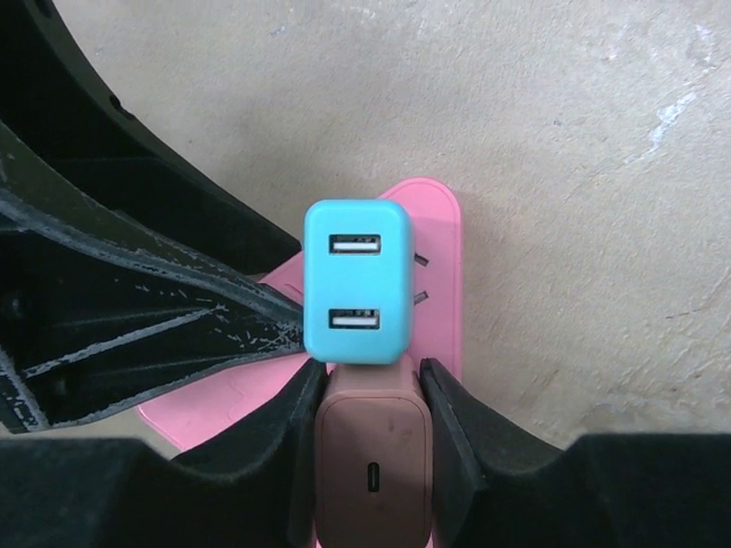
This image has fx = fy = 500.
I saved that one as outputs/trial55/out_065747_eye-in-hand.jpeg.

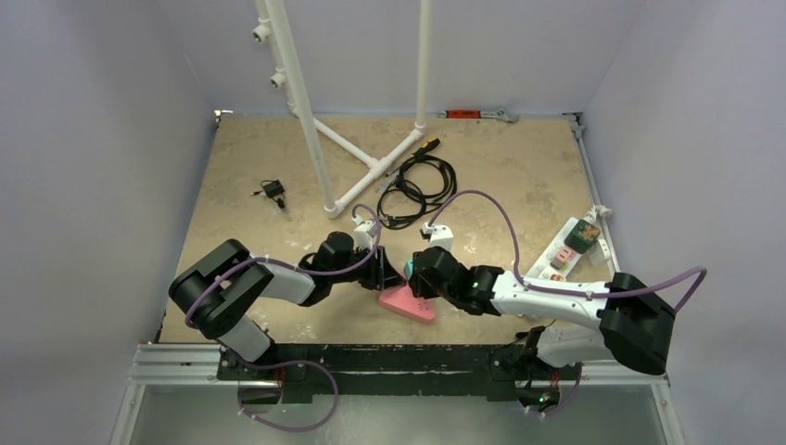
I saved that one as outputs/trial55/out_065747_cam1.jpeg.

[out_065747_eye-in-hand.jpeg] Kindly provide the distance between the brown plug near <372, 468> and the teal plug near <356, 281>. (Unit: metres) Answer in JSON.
{"answer_m": 0.043}
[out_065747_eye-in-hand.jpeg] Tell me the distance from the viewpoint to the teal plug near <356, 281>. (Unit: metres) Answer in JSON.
{"answer_m": 0.119}
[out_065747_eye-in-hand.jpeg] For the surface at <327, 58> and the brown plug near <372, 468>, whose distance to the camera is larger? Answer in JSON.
{"answer": "surface at <327, 58>"}
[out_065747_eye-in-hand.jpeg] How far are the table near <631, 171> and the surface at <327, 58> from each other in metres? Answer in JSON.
{"answer_m": 0.122}
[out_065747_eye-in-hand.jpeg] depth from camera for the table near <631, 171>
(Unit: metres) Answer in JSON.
{"answer_m": 0.169}
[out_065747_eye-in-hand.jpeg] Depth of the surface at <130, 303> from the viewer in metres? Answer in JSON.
{"answer_m": 0.132}
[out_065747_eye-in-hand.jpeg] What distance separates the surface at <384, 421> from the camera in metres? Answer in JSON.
{"answer_m": 0.113}
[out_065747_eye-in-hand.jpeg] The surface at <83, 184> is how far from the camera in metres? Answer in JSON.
{"answer_m": 0.156}
